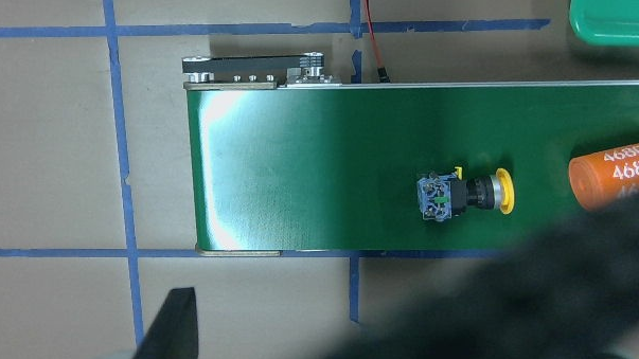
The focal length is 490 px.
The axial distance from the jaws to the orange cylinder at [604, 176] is 24.0 centimetres.
